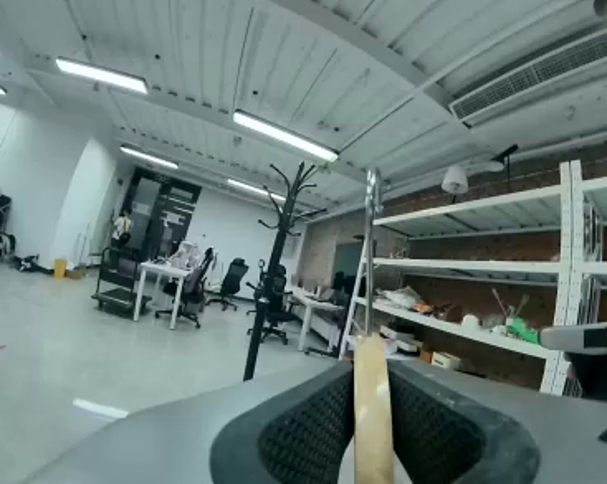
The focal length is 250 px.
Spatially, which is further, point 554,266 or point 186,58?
point 186,58

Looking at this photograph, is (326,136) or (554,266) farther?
(326,136)

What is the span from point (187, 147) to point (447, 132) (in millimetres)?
4706

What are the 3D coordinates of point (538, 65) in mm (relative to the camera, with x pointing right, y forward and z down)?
(1363, 906, -1127)

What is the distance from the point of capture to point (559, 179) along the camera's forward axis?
1279mm

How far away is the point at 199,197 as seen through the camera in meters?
6.244

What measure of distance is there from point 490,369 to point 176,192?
699.5 centimetres

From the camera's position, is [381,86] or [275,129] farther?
[275,129]

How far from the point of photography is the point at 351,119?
2.609 meters

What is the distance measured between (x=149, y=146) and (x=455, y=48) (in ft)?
17.550

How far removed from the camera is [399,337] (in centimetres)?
221.2

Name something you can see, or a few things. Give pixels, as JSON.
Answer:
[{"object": "coat rack", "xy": [268, 270]}, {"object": "hanger", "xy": [371, 466]}]

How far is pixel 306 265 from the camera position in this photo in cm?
634.2

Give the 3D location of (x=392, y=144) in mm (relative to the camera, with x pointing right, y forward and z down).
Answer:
(1053, 2796, -1210)

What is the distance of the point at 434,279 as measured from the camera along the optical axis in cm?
235.2

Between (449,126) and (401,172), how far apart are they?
1314mm

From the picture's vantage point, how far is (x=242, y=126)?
3.232 metres

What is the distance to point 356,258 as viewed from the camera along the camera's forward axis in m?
3.199
